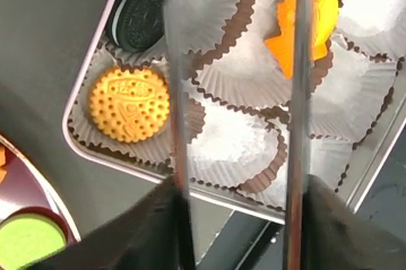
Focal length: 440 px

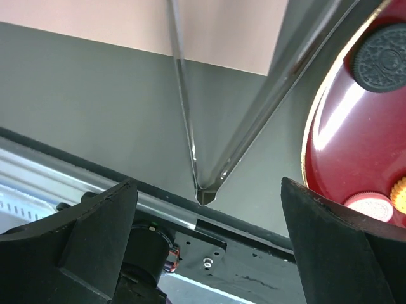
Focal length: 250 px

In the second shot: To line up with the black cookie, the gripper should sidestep right.
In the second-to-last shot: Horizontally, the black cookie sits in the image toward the left.
